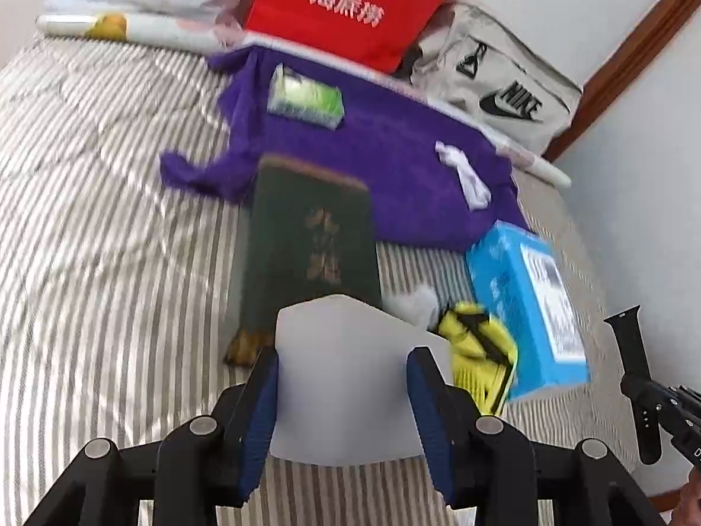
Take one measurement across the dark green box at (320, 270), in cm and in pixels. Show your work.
Actual size ~ 7.5 cm
Endpoints: (245, 259), (379, 280)
Size in the image = sqrt((379 - 245)**2 + (280 - 259)**2) = 136 px
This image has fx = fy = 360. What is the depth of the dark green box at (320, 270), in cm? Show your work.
Distance from the camera = focal length * actual size / size in the image = 360 * 7.5 / 136 = 19.9 cm
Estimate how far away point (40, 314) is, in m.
0.157
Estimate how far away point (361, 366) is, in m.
0.111
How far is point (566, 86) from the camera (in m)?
0.519
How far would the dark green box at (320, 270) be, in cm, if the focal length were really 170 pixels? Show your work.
Distance from the camera = focal length * actual size / size in the image = 170 * 7.5 / 136 = 9.4 cm
